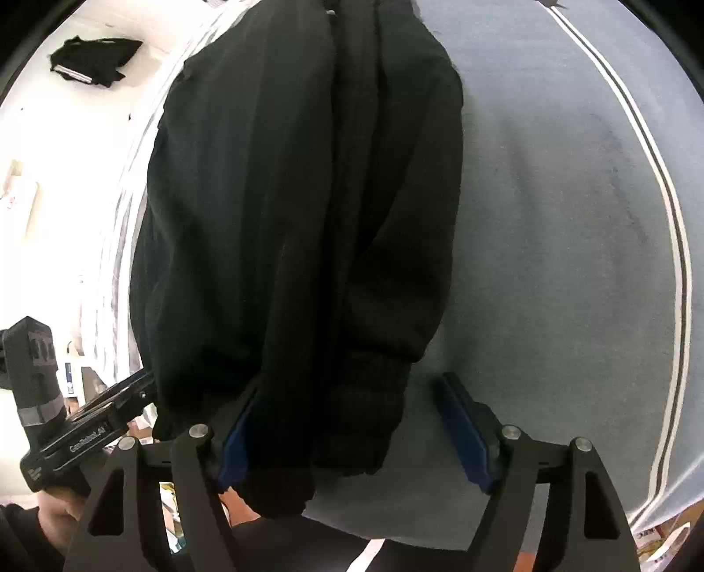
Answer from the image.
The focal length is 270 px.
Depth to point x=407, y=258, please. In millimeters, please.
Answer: About 102 mm.
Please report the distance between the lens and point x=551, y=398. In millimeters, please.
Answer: It's 98 mm away.
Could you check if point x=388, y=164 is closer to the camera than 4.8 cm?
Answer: No.
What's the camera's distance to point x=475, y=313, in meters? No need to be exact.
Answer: It's roughly 0.12 m from the lens.
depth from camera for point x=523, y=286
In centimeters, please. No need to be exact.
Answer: Depth: 11 cm.
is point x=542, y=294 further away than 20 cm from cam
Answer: No.
